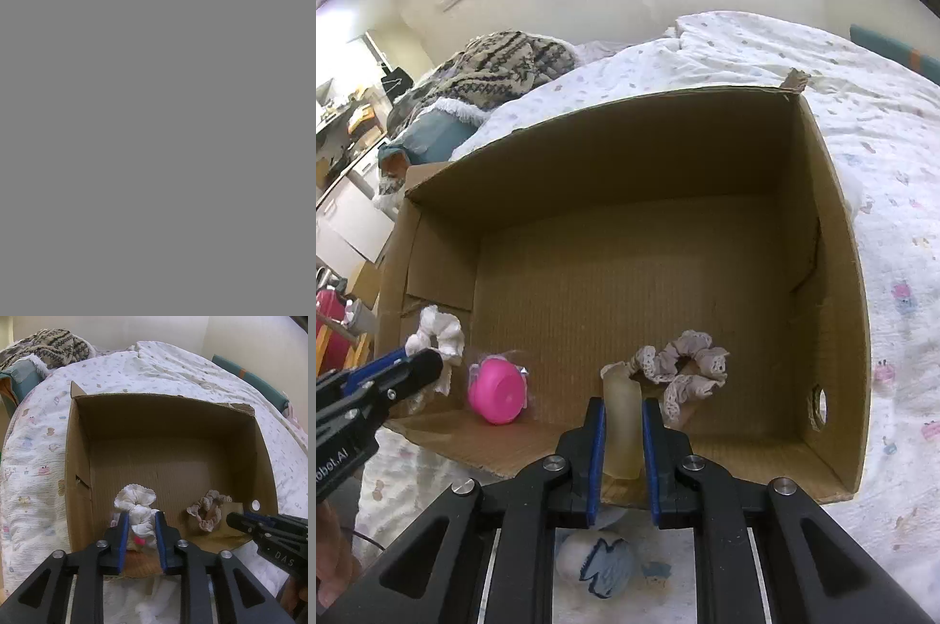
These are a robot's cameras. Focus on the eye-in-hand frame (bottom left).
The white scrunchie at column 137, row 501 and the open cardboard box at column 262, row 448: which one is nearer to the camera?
white scrunchie
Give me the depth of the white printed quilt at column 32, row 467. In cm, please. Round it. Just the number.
20
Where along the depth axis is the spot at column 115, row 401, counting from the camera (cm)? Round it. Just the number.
15
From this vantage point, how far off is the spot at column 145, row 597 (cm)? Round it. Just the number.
14
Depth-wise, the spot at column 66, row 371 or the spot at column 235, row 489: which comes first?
spot at column 235, row 489
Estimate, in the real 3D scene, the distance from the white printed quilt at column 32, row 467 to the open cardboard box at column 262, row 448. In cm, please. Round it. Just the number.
41
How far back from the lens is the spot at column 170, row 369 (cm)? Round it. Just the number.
74
